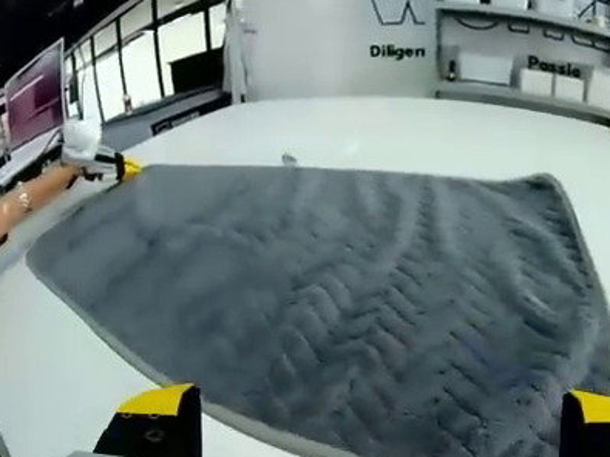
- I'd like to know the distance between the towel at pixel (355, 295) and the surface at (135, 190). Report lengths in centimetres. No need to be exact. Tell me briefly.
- Just about 45 centimeters.
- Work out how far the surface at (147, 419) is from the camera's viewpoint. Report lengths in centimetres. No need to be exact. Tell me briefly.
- Close to 8 centimeters.
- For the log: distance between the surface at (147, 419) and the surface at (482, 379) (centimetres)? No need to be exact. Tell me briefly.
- ~16 centimeters
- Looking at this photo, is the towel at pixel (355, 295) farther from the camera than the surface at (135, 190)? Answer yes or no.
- no
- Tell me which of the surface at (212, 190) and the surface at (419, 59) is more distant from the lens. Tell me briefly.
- Looks like the surface at (419, 59).
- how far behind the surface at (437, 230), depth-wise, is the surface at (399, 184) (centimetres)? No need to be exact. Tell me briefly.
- It's 9 centimeters deeper.
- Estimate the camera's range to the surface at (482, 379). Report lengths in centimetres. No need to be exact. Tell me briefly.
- I'd say 14 centimeters.
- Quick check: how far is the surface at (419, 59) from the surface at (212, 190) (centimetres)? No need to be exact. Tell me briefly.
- Approximately 249 centimeters.
